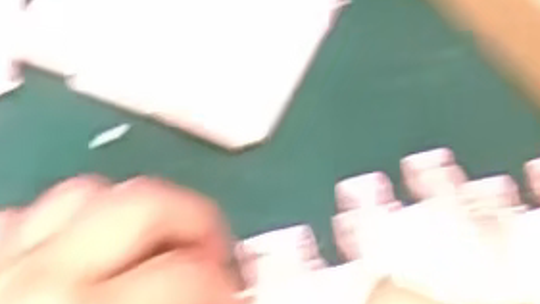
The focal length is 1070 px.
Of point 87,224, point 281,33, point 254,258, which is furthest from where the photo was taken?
point 281,33

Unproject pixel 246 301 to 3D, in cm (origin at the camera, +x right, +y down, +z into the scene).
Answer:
(-0.8, 5.4, 39.0)

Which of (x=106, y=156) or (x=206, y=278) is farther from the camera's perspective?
(x=106, y=156)

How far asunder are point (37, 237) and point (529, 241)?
0.183 meters

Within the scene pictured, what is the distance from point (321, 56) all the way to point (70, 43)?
0.107m

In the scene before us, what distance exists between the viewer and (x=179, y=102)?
437mm

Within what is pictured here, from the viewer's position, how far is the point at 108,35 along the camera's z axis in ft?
1.490

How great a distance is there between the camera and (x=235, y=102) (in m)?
0.439

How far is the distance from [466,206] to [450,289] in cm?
3.8

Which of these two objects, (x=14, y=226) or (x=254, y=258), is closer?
(x=14, y=226)

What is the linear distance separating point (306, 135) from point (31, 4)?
0.441 feet

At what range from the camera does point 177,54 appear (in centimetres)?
45.1

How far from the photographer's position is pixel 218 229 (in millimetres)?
377

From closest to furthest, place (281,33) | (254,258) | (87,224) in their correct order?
(87,224), (254,258), (281,33)

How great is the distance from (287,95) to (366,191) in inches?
2.25

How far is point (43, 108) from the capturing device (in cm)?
43.4

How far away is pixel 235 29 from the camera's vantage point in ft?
1.511

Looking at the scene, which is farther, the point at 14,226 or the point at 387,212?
the point at 387,212

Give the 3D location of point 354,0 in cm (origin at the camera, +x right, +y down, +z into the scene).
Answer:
(3.8, -6.8, 48.1)

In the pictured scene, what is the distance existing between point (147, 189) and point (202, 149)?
0.072 meters

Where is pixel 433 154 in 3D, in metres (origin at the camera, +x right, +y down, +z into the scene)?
(0.064, 0.001, 0.425)

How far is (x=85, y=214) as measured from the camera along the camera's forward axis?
34.8 centimetres

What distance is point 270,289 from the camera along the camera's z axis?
39.2 cm
